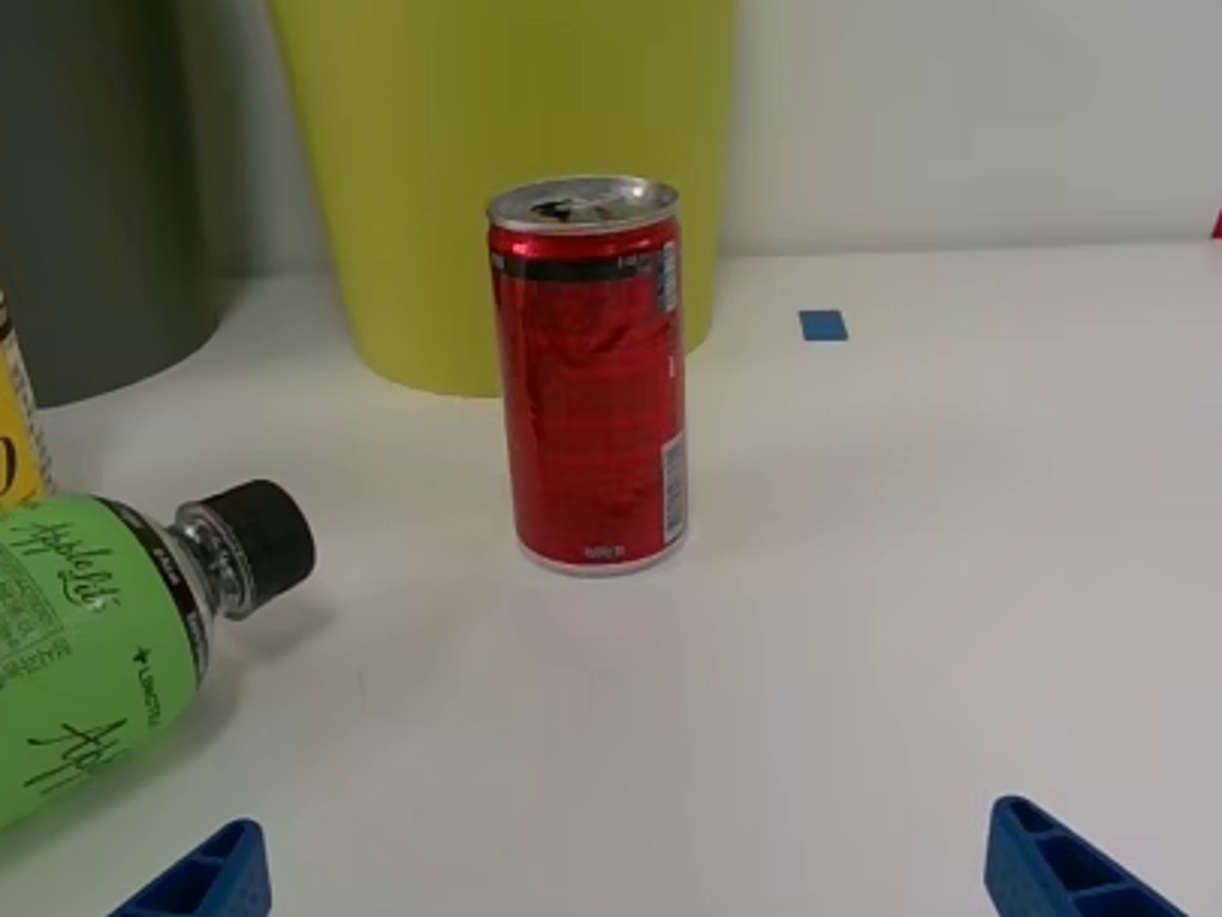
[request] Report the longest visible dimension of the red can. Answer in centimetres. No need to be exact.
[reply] 11 centimetres
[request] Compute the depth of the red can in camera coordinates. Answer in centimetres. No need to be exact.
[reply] 31 centimetres
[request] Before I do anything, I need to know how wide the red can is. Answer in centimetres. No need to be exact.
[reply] 5 centimetres
